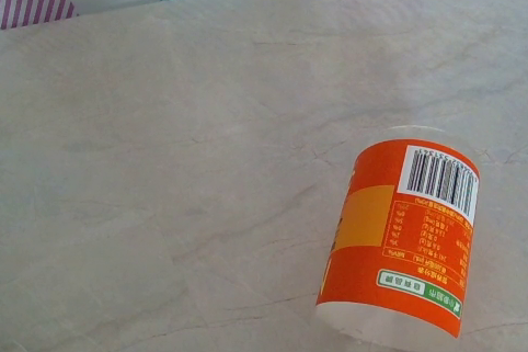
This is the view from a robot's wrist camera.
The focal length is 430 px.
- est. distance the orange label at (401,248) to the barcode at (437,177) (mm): 36
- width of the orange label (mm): 52
